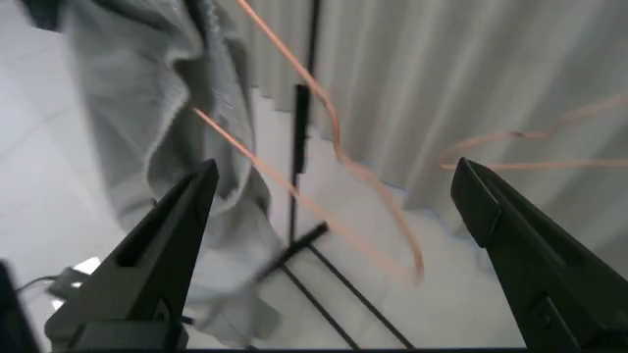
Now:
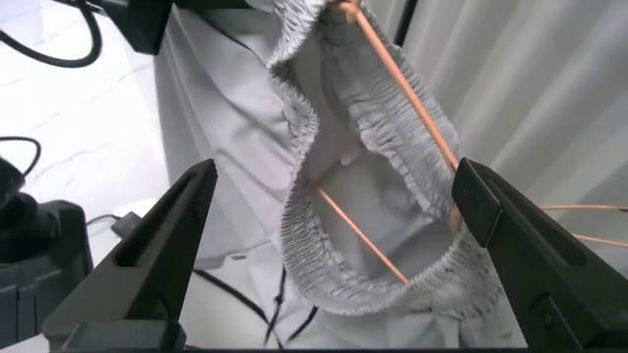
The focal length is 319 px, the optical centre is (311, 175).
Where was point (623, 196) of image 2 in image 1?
[530, 154]
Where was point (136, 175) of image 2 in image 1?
[71, 225]
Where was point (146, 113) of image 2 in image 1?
[72, 159]
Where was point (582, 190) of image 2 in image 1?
[499, 156]
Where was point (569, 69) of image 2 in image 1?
[466, 54]
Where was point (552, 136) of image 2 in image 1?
[467, 114]
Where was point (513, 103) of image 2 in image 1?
[429, 91]
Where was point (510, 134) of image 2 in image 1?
[433, 119]
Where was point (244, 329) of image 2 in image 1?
out of view
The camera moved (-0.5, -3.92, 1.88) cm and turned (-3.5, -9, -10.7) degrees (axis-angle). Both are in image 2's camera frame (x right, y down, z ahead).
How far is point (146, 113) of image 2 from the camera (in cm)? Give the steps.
Same point in image 1: (72, 159)
Lens distortion: small
With the camera's turn undone = (72, 159) rotated by (3.5, 9, 10.7) degrees = (149, 106)
Disparity in y = 106 - 113 = -7 px, too small to triangulate
Depth by eye ~ 158.5 cm
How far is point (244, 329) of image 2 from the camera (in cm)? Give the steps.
Same point in image 1: out of view, so can't triangulate
Depth by eye ~ 102.4 cm
